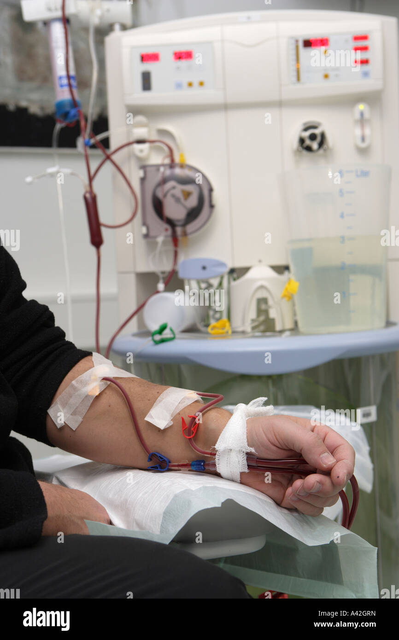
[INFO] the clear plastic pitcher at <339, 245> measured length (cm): 24
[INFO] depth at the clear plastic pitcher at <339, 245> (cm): 128
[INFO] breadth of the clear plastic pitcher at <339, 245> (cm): 14
